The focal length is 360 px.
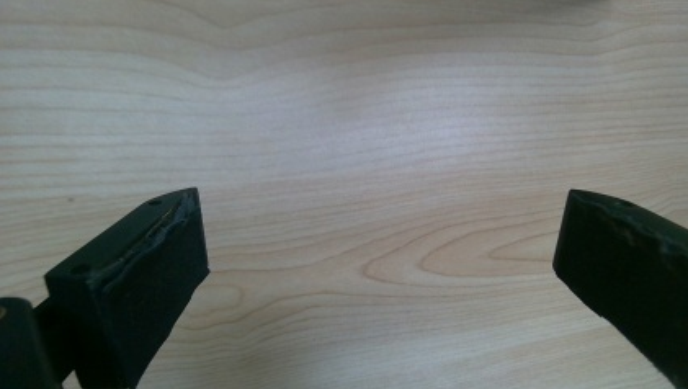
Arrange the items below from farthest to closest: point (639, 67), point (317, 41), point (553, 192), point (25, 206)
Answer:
point (639, 67)
point (553, 192)
point (317, 41)
point (25, 206)

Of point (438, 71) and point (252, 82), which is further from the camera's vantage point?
point (438, 71)

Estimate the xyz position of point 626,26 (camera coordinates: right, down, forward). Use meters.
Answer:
(0.177, -0.105, 0.221)

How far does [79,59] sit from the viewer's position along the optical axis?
0.14 metres

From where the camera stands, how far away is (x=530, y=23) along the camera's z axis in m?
0.20

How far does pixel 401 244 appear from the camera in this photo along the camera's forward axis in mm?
168

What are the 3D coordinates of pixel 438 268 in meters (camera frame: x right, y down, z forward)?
(0.046, 0.036, 0.171)

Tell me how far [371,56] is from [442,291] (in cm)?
12.0

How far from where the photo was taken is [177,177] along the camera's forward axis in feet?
0.48

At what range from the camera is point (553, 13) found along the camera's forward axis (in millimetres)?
208

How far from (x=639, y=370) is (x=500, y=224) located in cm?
11.4

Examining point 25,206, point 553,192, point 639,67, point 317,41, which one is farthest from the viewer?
point 639,67

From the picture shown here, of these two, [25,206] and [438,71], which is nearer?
[25,206]

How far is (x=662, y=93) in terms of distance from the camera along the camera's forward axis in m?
0.22

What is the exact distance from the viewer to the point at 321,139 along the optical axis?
16.5 centimetres

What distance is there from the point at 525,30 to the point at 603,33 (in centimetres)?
5.8

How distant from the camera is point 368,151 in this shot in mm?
170

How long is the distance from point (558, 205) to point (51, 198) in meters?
0.24

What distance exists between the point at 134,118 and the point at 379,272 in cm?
12.5

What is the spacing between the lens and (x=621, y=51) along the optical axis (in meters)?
0.22

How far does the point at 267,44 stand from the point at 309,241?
0.303ft

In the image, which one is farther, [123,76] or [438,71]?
[438,71]

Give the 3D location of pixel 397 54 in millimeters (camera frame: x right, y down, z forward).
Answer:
(27, -71, 180)
